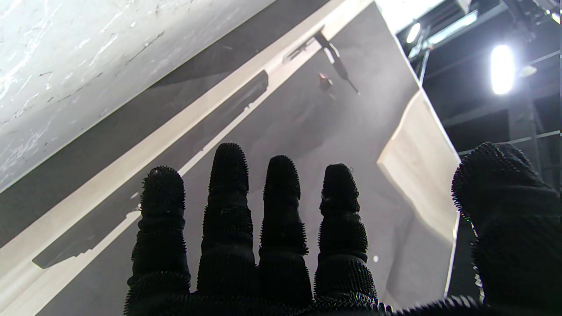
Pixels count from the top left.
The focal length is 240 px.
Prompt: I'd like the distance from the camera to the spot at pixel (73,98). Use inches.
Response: 11.7 in.

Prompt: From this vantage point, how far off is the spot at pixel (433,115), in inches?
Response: 43.1 in.

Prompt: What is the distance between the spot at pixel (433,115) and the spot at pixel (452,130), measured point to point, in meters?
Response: 2.455 m.

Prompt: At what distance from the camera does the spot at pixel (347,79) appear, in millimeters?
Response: 814 mm.

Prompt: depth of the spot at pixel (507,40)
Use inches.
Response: 115.7 in.

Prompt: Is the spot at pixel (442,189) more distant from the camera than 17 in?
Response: Yes.

